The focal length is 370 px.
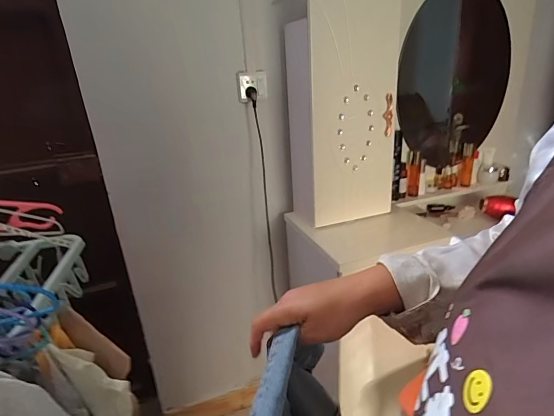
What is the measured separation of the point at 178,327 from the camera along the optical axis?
55.41 inches

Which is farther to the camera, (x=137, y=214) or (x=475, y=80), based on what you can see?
(x=475, y=80)

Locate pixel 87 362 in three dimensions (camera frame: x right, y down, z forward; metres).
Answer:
(-0.289, 0.236, 0.569)

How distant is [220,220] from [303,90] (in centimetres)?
54.6

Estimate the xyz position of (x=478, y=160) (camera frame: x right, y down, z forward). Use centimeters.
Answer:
(74.7, -17.5, 138.6)

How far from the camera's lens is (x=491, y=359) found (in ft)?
0.663

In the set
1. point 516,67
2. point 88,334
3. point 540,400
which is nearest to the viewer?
point 540,400

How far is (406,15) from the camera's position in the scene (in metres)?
1.067

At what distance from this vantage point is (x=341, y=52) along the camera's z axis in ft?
3.127

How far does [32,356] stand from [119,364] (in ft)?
0.502

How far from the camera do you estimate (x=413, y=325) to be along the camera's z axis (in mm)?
380

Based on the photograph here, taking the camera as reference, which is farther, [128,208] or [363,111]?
[128,208]

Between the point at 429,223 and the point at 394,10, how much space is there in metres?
0.660

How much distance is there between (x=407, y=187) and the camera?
4.322 ft

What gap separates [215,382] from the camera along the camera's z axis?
56.49 inches

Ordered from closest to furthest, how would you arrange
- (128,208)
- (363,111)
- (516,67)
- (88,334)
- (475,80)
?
(88,334) < (363,111) < (128,208) < (516,67) < (475,80)

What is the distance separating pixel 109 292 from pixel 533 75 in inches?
69.78

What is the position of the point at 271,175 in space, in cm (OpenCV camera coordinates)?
(-1.7, -11.1, 127.6)

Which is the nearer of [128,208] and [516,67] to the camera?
[128,208]

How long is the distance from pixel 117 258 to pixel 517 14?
163.9 cm

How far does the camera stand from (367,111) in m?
1.047

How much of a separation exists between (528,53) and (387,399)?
1.293 meters

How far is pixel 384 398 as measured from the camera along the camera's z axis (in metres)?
1.146
